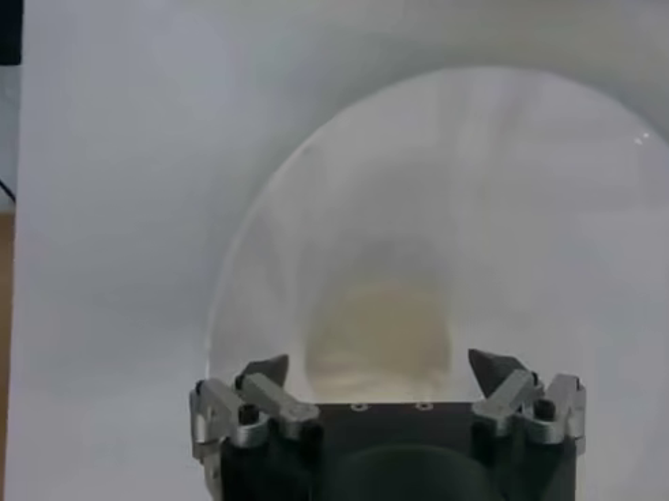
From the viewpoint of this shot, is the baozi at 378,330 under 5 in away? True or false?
false
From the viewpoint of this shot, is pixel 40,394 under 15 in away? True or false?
true
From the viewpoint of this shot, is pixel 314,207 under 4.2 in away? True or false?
false
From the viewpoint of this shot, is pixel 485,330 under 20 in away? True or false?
true
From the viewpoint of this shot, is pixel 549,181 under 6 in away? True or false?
false
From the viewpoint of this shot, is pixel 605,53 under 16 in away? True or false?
true
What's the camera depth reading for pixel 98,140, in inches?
9.1 in
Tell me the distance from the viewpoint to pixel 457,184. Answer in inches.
9.8 in
